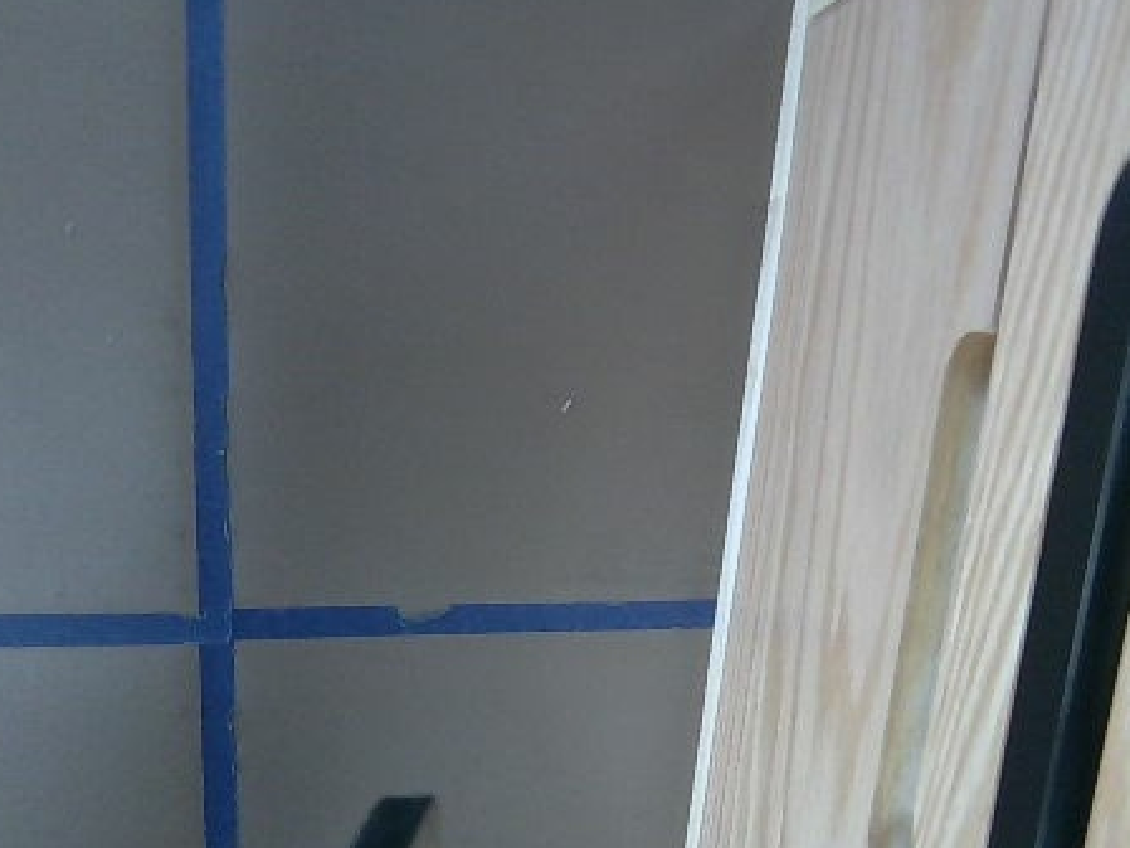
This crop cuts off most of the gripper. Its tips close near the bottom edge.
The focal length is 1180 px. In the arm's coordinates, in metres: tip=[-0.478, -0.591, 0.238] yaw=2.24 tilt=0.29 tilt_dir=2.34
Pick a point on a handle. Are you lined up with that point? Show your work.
Handle: at (957, 429)
Where the gripper would land: (553, 544)
Error right in the picture ≈ 0.067 m
Error up in the picture ≈ 0.045 m
Picture right, in the arm's axes = (cos(yaw), sin(yaw)) = (cos(2.24), sin(2.24)) = (-0.620, 0.784)
Picture up, in the arm's axes = (-sin(yaw), cos(yaw)) = (-0.784, -0.620)
Move = error right × picture right + error up × picture up = 0.067 × (-0.620, 0.784) + 0.045 × (-0.784, -0.620) = (-0.077, 0.025) m
New position = tip + move = (-0.478, -0.591) + (-0.077, 0.025) = (-0.555, -0.566) m
Distance to move = √((-0.077)² + 0.025²) = 0.081 m
Lined up (within 0.02 m)? 0.081 ≥ 0.02, so no
